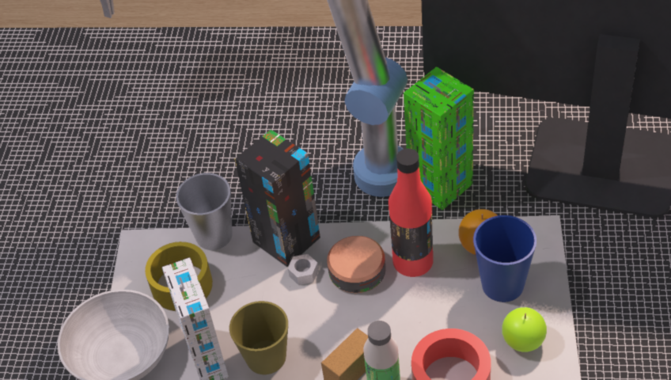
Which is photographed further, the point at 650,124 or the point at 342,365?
the point at 650,124

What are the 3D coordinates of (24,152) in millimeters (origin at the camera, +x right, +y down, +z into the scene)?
(-519, -63, 1961)

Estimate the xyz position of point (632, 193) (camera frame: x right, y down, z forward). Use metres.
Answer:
(0.451, 0.005, 1.786)

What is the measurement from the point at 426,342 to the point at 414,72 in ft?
1.899

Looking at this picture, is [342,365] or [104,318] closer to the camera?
[342,365]

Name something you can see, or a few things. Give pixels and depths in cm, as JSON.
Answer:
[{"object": "cup", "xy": [504, 248], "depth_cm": 169.2}]

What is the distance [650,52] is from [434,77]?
0.302 metres

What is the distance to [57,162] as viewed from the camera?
1.939 meters

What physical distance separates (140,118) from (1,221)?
29.1cm

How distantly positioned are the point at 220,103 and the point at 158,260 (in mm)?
365

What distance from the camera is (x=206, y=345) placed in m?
1.569

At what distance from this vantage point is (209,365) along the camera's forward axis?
1603mm

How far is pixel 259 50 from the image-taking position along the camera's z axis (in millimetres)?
2076

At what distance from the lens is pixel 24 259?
1.813 m

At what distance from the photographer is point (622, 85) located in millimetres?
1654

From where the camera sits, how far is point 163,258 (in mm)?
1748

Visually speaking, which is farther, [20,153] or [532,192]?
[20,153]

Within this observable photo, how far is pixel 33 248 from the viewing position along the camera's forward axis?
5.985 ft
